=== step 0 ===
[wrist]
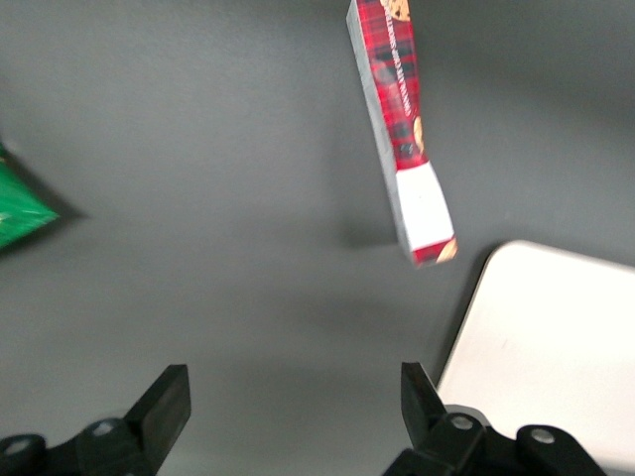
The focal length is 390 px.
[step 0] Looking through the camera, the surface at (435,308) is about 16.9 in away.
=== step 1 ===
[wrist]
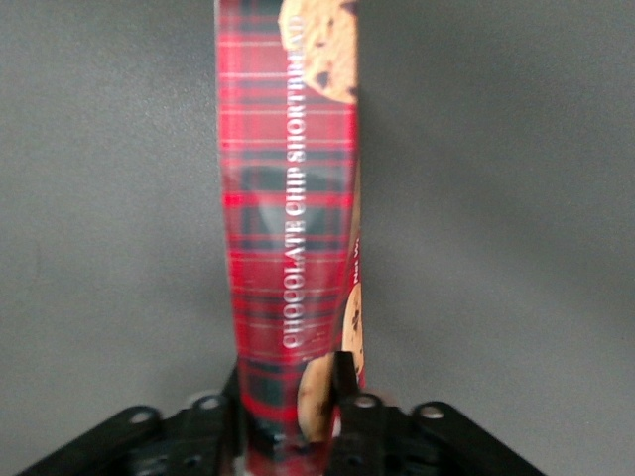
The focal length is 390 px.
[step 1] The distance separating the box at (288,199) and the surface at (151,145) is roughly 4.5 in.
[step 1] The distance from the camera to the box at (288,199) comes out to 4.3 in.
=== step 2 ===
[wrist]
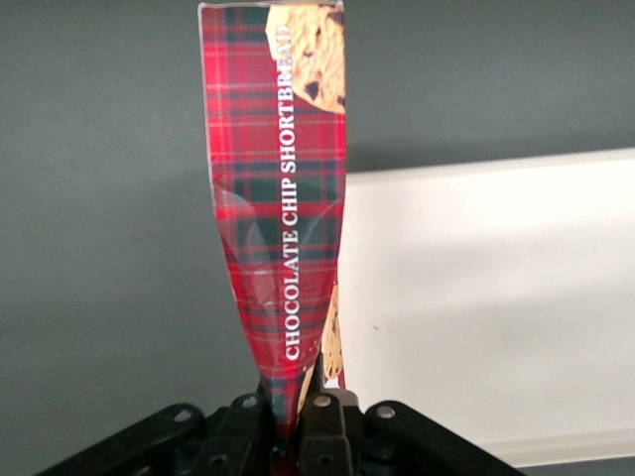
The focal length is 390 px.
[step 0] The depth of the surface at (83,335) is 16.2 in.
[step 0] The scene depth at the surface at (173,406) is 5.3 in.
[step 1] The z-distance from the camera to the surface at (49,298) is 7.5 in.
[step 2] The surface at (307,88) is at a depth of 4.0 in.
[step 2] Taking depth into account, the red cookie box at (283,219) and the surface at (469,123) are 10.1 in apart.
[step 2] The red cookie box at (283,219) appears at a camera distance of 4.1 in.
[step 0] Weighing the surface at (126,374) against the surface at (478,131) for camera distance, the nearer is the surface at (478,131).
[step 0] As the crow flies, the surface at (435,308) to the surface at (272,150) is 9.7 in.
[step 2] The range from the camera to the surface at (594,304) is 13.0 in.
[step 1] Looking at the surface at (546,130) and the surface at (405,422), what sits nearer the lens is the surface at (405,422).
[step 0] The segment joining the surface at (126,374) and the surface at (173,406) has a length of 13.5 in.
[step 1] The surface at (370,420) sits 4.1 in from the camera.
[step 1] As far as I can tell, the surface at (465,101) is 7.7 in from the camera.
